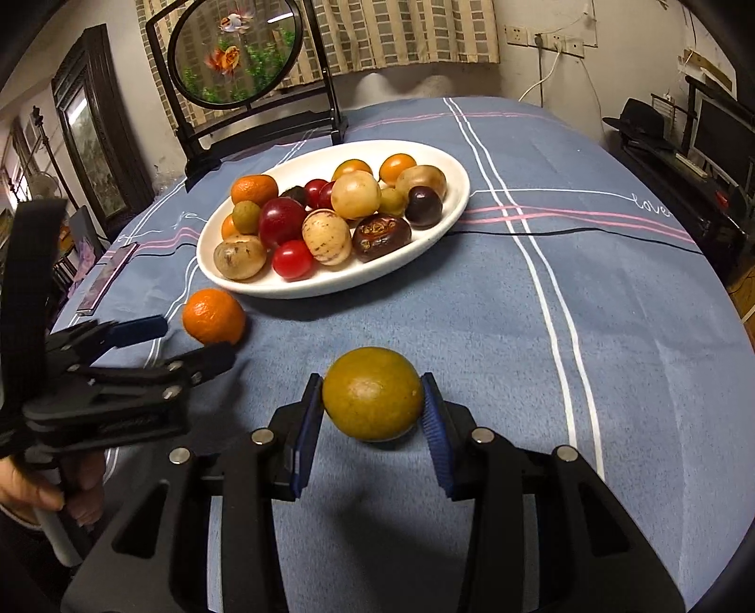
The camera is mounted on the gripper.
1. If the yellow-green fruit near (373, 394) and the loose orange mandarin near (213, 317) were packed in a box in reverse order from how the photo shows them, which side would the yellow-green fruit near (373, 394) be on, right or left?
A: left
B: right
A
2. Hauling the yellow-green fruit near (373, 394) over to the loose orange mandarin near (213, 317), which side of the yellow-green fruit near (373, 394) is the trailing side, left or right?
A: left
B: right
B
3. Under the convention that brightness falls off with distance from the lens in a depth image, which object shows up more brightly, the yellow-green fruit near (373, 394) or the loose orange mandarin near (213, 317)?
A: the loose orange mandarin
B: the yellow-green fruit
B
